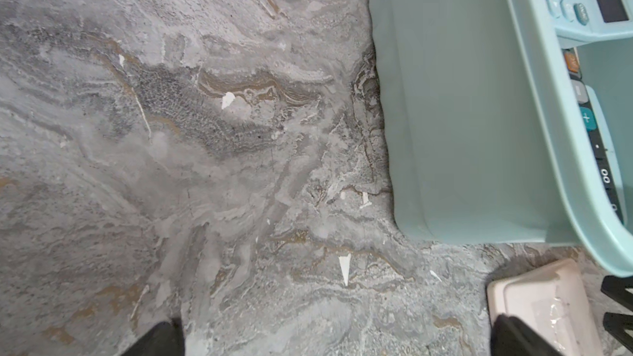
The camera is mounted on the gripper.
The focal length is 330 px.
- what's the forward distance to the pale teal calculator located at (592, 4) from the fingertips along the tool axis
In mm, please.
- 214 mm
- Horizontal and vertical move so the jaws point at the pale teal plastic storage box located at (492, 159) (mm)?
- 78 mm right, 8 mm up
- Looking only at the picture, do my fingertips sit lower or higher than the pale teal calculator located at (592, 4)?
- lower
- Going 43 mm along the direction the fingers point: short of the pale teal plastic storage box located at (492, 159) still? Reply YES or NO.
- YES
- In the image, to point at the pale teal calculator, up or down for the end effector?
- up
